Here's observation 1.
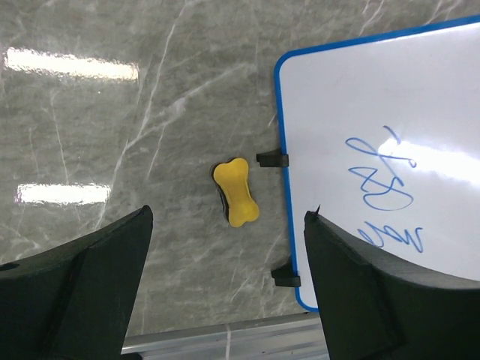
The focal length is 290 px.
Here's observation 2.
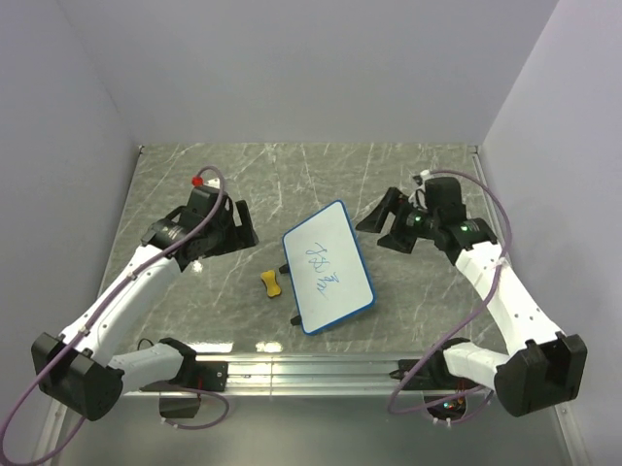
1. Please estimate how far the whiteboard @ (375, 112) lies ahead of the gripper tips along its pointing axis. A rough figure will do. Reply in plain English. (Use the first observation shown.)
It's 6 inches.
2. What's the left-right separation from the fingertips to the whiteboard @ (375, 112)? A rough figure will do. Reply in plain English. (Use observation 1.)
Estimate: 5 inches right.
